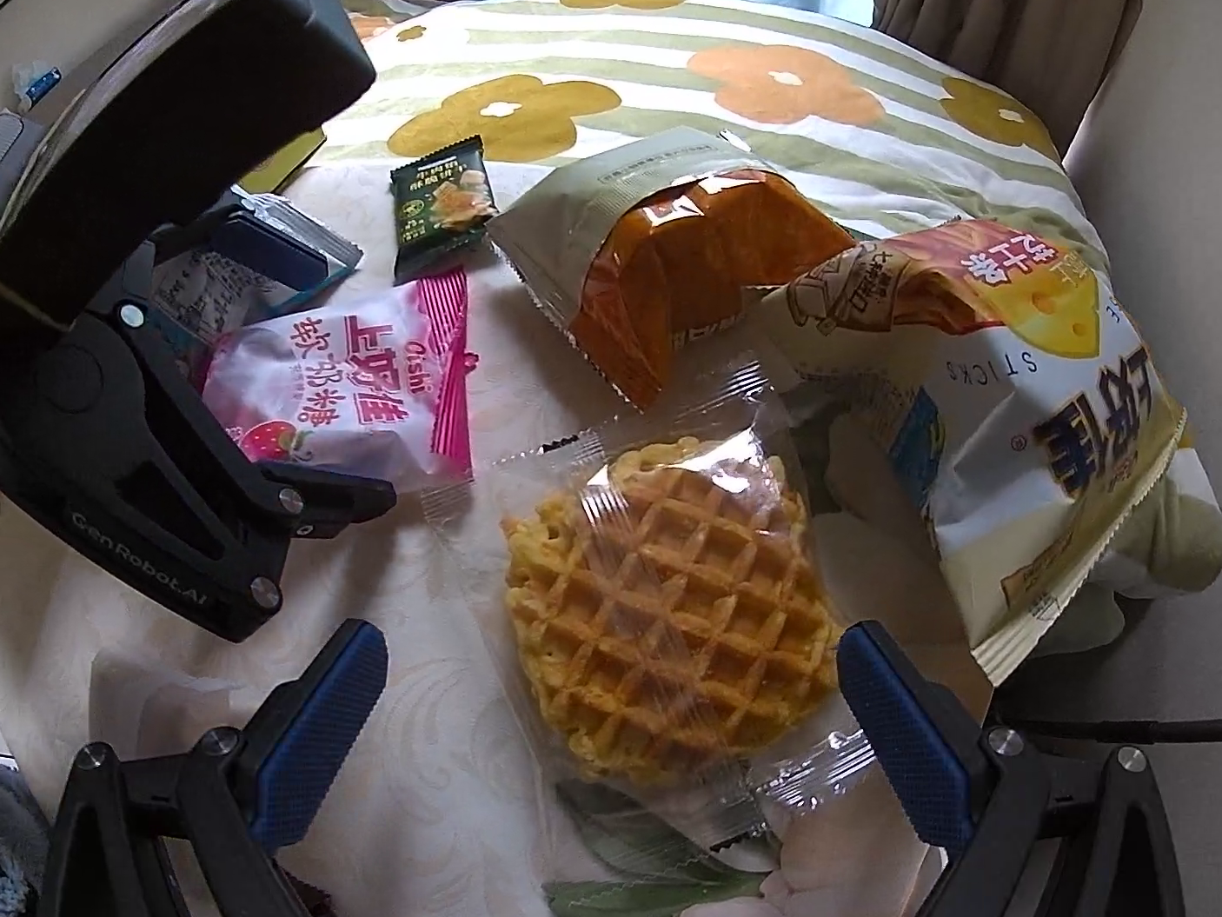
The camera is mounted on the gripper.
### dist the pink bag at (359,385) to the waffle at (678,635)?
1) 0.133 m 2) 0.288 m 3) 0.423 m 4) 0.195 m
1

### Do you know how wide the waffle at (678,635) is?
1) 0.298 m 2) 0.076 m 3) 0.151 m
2

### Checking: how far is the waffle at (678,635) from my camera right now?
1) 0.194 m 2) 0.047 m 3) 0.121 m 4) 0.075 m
3

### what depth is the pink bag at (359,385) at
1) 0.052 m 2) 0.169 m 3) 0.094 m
2

